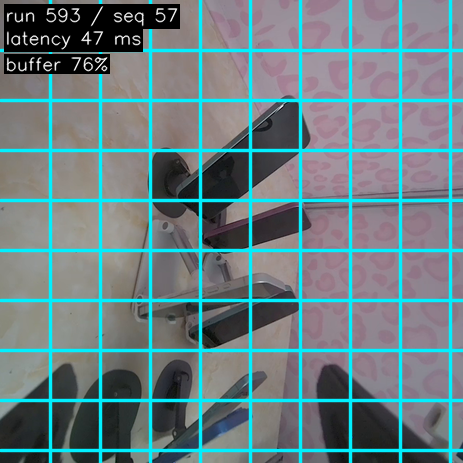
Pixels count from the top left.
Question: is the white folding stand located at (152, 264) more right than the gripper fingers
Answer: No.

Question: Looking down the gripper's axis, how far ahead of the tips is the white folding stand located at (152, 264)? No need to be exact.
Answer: 20 cm.

